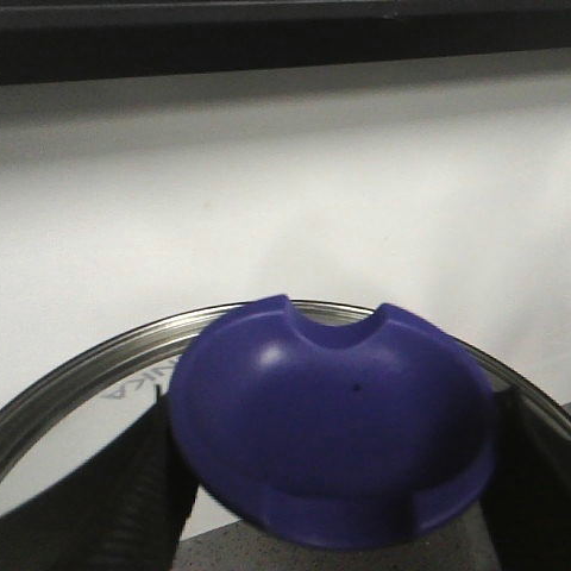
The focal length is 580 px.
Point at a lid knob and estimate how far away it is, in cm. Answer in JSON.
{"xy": [333, 434], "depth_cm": 11.2}
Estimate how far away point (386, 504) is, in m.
0.09
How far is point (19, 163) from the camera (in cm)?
24.7
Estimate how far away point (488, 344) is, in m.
0.42
